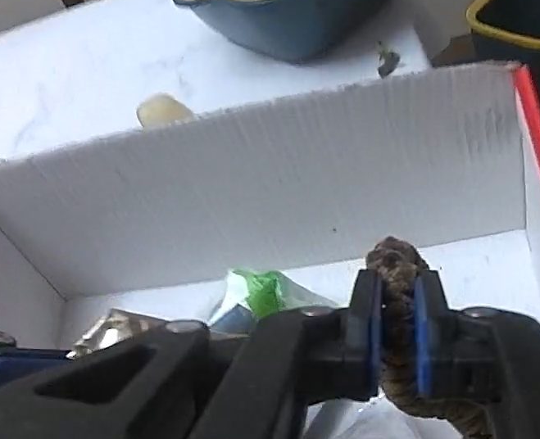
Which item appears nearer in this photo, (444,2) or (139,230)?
(139,230)

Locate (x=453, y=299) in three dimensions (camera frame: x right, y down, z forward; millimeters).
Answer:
(87, 40, 284)

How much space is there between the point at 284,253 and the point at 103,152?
0.348ft

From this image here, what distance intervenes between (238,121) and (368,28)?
230 millimetres

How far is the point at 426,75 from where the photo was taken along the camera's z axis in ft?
0.74

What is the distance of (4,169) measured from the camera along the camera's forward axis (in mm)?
289

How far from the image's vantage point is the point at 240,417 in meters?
0.07

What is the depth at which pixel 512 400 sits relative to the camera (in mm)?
70

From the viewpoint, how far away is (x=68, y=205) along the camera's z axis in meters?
0.30

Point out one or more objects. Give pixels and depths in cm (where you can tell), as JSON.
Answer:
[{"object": "blue bin", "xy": [533, 42]}, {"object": "box", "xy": [251, 173], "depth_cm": 27.7}]

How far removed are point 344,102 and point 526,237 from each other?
0.12 meters

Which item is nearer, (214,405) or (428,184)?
(214,405)

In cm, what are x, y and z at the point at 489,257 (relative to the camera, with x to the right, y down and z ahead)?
(10.8, 2.0, 29.0)

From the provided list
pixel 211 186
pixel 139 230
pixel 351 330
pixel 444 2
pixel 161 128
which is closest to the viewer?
pixel 351 330

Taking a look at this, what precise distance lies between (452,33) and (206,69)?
1.11 m

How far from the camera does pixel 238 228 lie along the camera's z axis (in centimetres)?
30.7

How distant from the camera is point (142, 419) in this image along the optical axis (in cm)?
7.1

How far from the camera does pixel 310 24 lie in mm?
397
